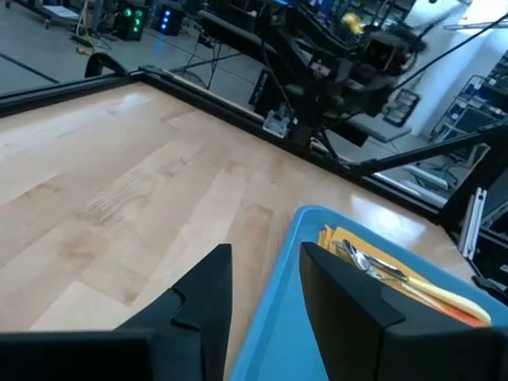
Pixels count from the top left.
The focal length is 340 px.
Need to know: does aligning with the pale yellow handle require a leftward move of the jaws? nope
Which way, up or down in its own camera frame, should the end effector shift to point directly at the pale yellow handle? down
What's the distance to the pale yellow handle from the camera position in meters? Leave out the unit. 0.435
